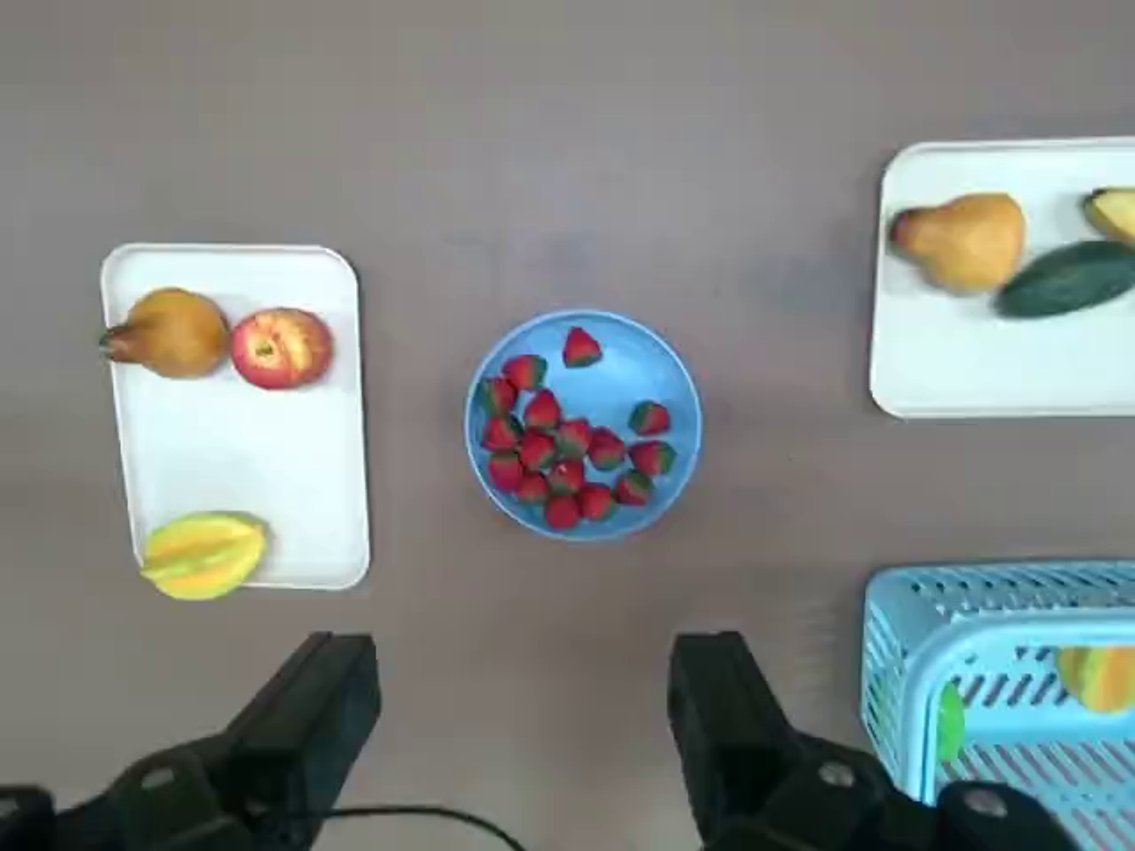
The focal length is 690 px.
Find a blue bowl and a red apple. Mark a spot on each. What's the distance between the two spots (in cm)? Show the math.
Blue bowl: pixel (637, 364), depth ≈ 58.5 cm
Red apple: pixel (281, 350), depth ≈ 54.1 cm
Gap in the image plane ≈ 28.6 cm
Depth gap = 58.5 - 54.1 = 4.4 cm
Total distance = √(gap in the image plane² + depth gap²) = √(28.6² + 4.4²) = 28.9 cm
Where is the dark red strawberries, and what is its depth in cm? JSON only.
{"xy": [564, 454], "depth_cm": 58.4}
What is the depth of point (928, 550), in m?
0.616
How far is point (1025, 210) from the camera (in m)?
0.550
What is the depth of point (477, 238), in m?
0.572
